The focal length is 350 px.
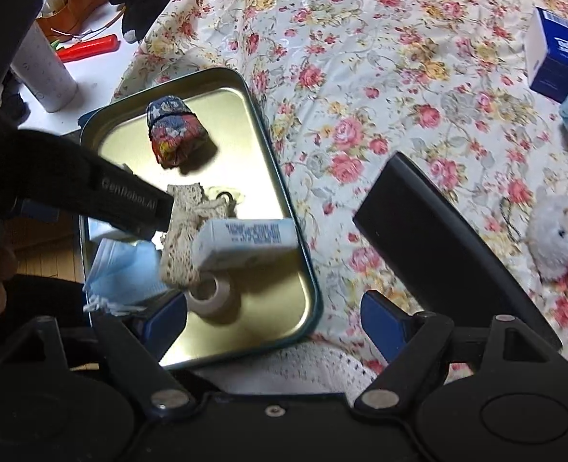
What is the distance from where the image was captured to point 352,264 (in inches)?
10.48

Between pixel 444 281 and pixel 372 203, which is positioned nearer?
pixel 444 281

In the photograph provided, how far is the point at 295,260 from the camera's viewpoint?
0.314 metres

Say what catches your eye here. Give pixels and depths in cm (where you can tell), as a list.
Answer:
- lace cloth (185, 228)
- tape roll (213, 291): 30.2 cm
- black case (445, 242): 19.7 cm
- gold metal tray (272, 319): 30.0 cm
- blue face mask (122, 271): 28.6 cm
- rolled red-and-blue towel (174, 131): 32.1 cm

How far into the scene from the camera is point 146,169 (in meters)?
0.362

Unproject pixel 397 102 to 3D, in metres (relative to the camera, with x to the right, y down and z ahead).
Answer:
(0.098, -0.109, 0.284)

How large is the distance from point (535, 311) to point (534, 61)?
268 mm

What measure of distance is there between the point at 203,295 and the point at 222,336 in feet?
0.130

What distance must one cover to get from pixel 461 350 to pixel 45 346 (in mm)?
104

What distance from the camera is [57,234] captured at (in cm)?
64.6

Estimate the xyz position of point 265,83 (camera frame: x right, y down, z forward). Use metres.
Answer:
(-0.018, -0.151, 0.347)

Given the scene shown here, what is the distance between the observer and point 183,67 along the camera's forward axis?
1.253ft

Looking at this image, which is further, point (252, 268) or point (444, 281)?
point (252, 268)

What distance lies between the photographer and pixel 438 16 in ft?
1.039

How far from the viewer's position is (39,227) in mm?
646

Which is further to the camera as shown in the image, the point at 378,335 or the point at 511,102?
the point at 511,102

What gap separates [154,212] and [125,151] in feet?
0.878

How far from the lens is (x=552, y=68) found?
0.249 metres
